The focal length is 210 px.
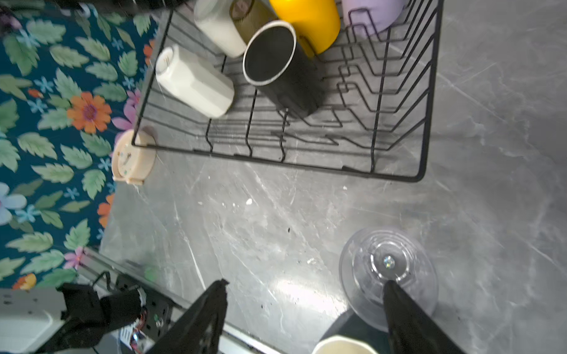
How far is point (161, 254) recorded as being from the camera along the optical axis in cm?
48.5

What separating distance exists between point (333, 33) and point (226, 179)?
305 millimetres

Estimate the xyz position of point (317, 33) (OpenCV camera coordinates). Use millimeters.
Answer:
(51, -197, 295)

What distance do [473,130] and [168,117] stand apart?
0.632 metres

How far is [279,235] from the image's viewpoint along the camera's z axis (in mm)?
344

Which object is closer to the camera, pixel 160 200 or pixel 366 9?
pixel 366 9

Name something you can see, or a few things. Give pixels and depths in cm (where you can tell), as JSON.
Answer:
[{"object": "beige round timer", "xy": [132, 158], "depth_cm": 55.6}, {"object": "clear glass", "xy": [388, 265]}]

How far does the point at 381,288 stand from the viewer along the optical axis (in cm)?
18.5

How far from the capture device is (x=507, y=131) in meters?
0.216

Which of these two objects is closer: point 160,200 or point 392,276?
point 392,276

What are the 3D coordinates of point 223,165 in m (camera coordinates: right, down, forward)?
(-0.119, -0.023, 0.437)

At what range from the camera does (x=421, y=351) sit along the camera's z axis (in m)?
0.061

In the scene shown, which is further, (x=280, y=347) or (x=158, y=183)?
(x=158, y=183)

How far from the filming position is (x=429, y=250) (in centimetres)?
23.8

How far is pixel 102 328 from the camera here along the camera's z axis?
0.377 meters

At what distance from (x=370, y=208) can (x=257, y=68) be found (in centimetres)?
22.7

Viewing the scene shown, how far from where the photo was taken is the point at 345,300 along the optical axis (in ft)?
0.910

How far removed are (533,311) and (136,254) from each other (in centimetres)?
68.3
